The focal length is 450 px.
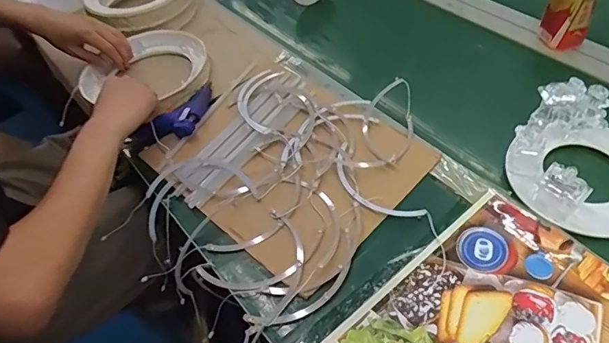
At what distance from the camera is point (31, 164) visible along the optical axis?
871 millimetres

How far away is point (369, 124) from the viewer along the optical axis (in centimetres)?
66.6

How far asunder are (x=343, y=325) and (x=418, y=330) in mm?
80

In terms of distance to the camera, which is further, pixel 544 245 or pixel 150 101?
pixel 150 101

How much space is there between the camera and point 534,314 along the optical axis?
466mm

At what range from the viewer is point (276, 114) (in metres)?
0.705

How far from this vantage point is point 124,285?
2.465 feet

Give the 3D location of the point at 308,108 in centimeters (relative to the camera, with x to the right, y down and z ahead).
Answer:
(0.8, -10.0, 70.0)

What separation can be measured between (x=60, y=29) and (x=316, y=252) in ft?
2.072

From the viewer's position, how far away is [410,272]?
518 mm

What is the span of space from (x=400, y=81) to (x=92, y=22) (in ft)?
1.893

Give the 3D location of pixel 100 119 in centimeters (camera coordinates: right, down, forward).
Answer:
(-26.4, -6.8, 60.1)

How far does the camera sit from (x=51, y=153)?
86.2 centimetres

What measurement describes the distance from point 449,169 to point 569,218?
0.159m

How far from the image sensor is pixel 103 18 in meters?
0.851

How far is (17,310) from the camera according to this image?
0.440 meters

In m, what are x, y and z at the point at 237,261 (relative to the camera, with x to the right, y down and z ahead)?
(-0.081, 0.109, 0.558)

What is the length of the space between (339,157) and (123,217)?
33.4 cm

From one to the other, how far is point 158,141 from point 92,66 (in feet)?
0.806

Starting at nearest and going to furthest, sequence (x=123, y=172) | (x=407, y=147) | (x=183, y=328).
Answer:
(x=407, y=147) → (x=123, y=172) → (x=183, y=328)

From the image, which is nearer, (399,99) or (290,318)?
(290,318)

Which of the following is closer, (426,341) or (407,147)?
(426,341)

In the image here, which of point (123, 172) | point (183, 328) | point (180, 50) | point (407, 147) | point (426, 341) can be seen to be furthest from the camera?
point (183, 328)
